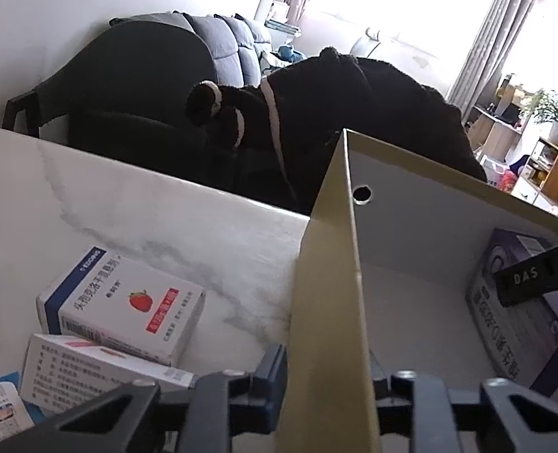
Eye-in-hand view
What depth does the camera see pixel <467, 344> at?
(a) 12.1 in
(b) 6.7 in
a
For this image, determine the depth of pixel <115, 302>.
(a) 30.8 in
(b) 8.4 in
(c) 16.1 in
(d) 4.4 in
b
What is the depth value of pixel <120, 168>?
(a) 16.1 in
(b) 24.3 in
a
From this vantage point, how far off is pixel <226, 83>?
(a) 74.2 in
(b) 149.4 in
a
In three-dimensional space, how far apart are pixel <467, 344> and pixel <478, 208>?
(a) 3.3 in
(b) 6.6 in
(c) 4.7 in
c
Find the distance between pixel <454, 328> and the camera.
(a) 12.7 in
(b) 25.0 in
a
